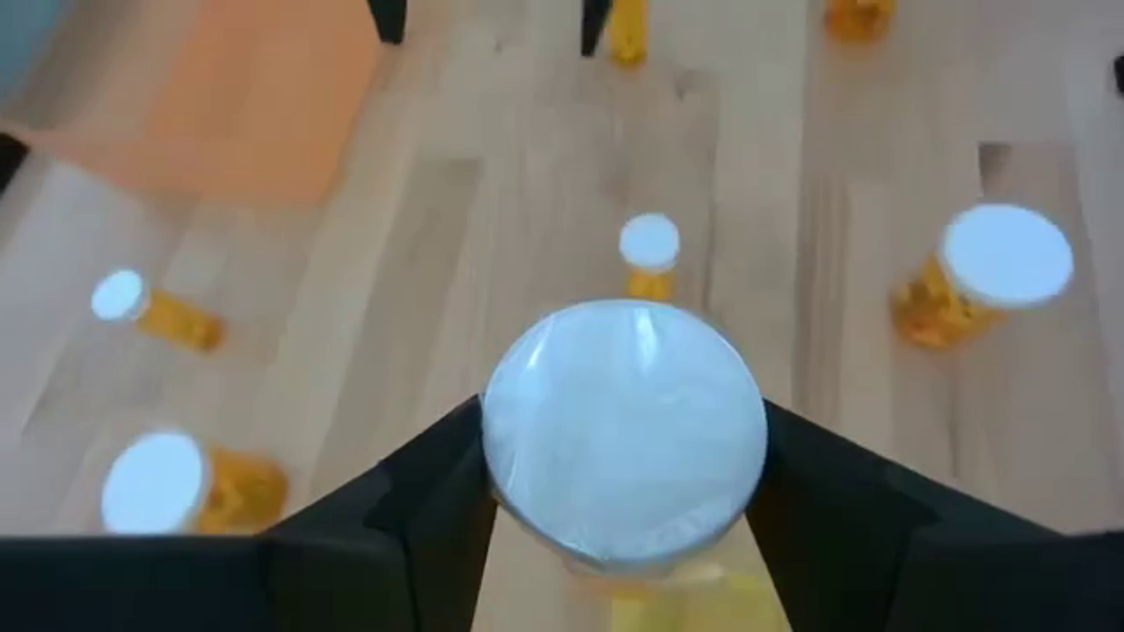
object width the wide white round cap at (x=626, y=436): 4.4 cm
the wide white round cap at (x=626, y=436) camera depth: 8.6 cm
